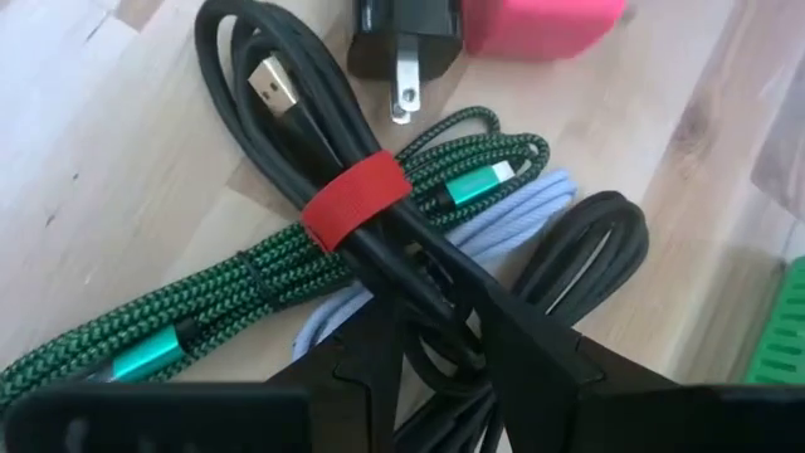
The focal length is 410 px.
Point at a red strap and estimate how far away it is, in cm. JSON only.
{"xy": [359, 189], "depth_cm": 9.5}
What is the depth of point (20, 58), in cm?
10.4
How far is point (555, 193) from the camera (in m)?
0.125
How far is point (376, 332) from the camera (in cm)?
7.6
